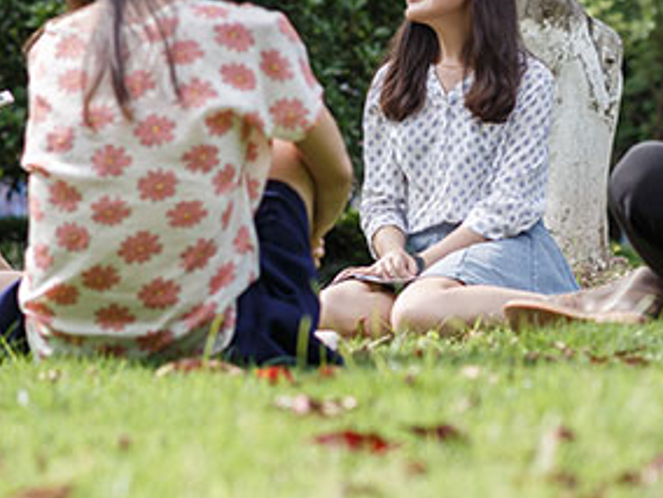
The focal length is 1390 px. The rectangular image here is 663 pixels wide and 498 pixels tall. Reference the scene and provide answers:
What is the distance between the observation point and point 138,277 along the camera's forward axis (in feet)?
11.4

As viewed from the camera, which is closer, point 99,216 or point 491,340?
point 99,216

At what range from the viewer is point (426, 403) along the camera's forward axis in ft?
9.19

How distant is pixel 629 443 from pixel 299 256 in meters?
1.63

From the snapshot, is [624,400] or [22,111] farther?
[22,111]

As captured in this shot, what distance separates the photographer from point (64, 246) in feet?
11.4

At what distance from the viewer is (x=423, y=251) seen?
582 centimetres

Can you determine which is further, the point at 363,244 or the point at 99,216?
the point at 363,244

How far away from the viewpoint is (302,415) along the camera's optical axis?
274 cm

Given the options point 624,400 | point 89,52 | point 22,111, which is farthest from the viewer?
point 22,111

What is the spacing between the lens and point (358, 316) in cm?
546

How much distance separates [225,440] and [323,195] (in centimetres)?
161

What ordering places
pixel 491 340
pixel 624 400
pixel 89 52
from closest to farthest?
1. pixel 624 400
2. pixel 89 52
3. pixel 491 340

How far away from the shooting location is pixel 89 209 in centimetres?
341

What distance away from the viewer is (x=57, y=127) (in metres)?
3.43

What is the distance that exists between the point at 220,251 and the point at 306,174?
0.51 metres

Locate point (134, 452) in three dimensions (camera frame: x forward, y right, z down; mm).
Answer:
(2420, -341, 351)

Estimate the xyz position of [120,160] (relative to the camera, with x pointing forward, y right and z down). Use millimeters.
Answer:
(3378, -513, -215)

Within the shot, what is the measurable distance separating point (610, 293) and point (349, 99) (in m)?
9.42

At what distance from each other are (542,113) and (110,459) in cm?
373

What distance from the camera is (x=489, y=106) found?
5.69 m

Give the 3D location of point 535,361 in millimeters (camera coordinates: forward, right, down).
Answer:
(3612, 530, 290)

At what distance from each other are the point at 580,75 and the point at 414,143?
8.62ft
